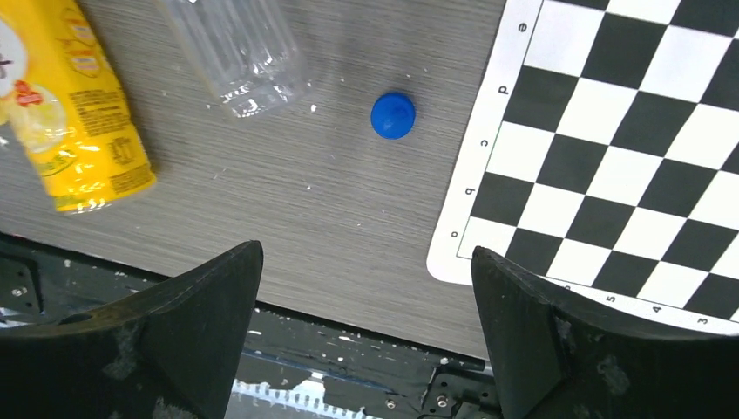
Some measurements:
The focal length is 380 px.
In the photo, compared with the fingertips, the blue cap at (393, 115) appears higher.
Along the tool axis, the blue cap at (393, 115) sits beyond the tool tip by 12.6 centimeters.
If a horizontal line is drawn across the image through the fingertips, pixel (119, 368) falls below it.
